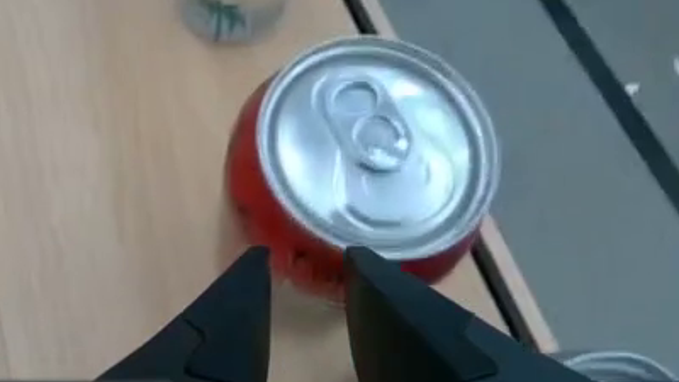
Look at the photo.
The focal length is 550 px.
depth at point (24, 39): 0.8 feet
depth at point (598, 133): 4.8 feet
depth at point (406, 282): 0.3 feet
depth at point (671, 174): 4.8 feet
